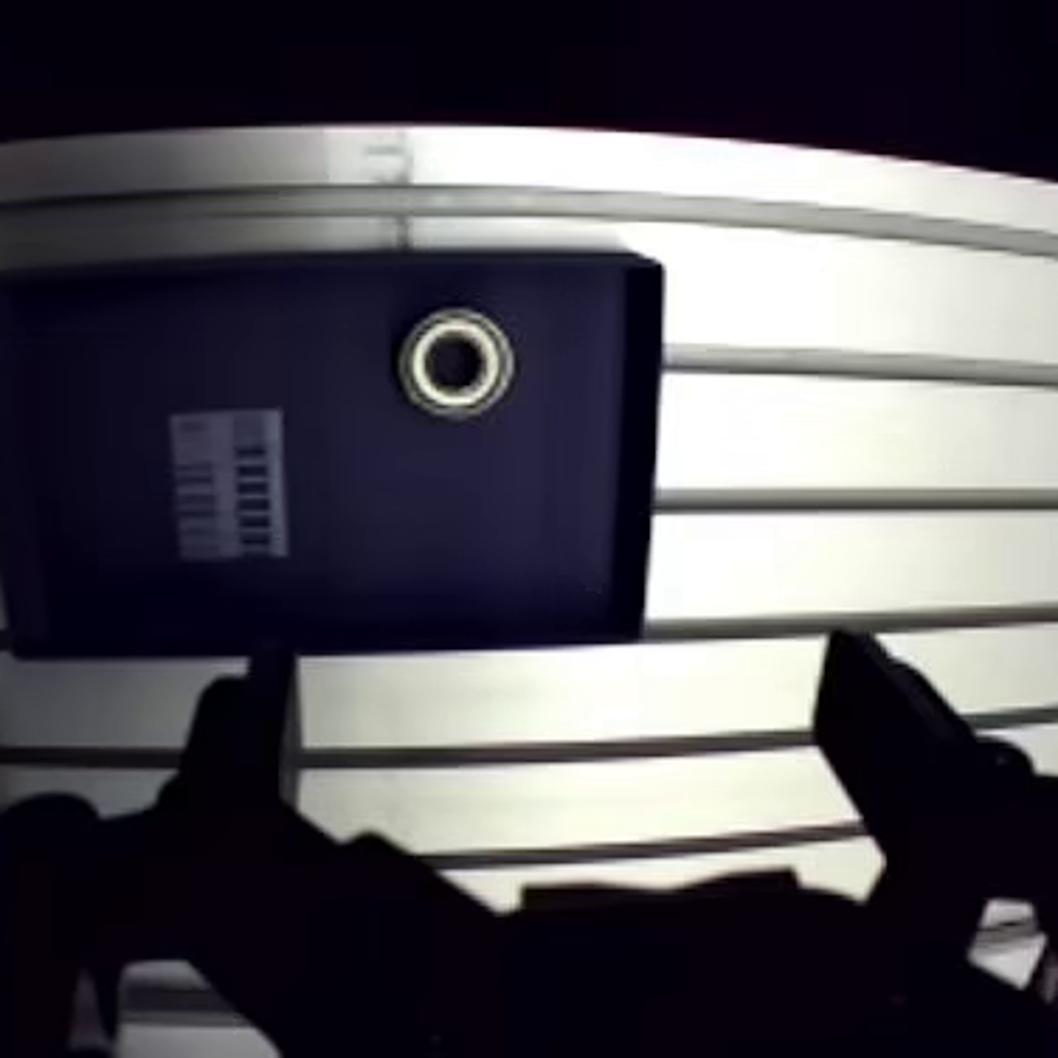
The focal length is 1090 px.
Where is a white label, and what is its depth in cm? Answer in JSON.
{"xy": [220, 485], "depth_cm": 35.1}
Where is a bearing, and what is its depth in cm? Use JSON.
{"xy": [457, 355], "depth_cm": 33.5}
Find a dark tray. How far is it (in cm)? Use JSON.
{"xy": [310, 578], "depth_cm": 36.3}
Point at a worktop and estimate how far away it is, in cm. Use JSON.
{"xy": [929, 308], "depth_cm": 34.1}
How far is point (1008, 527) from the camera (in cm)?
37.2
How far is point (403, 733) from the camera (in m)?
0.393
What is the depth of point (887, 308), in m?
0.341
